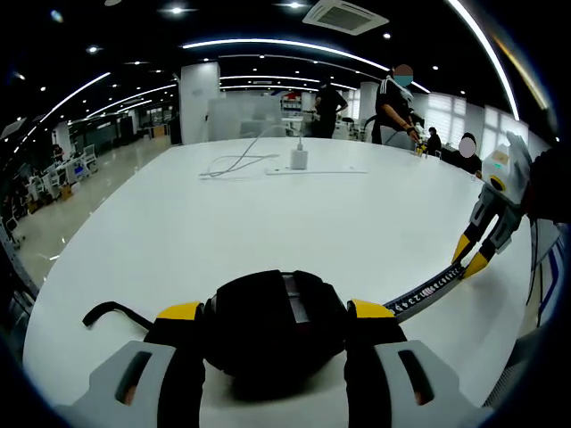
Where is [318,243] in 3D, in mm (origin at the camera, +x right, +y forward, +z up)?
(47, 240, -34)

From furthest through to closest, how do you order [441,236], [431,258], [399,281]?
[441,236] → [431,258] → [399,281]

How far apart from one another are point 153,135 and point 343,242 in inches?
229.50

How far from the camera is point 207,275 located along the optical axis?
7.29 inches

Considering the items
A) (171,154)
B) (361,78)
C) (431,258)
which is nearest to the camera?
(431,258)

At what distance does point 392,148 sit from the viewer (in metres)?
1.091

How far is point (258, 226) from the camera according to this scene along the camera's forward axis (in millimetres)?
269

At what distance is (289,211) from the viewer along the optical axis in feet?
1.004

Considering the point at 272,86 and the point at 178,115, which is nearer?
the point at 178,115

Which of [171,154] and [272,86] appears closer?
[171,154]

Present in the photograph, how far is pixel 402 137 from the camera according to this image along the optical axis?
1170 mm

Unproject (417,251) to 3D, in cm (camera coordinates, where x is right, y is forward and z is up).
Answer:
(20.1, 22.3, -4.9)

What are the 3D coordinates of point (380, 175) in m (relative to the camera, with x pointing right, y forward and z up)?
(0.299, 0.507, 0.129)

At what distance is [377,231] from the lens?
26.5cm

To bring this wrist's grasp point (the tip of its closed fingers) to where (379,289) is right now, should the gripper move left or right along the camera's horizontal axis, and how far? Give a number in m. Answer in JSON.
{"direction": "right", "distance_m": 0.102}

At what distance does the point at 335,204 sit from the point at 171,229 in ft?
0.917

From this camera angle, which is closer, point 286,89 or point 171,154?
point 171,154

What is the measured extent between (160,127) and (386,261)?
5746mm

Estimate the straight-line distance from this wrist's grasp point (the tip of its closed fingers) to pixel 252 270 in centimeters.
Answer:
8.9

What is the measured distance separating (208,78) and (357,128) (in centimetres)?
433.7

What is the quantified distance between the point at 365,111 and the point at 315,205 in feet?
20.727

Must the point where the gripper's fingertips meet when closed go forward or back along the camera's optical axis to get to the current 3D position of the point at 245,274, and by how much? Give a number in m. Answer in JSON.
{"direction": "forward", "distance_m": 0.076}

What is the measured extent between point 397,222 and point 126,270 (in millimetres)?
420

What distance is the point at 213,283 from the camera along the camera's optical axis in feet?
0.581

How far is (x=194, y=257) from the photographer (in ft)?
0.683

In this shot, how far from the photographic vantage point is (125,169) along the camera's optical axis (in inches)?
107.08

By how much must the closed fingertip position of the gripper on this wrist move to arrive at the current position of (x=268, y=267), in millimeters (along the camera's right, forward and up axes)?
(-19, 87, 4)
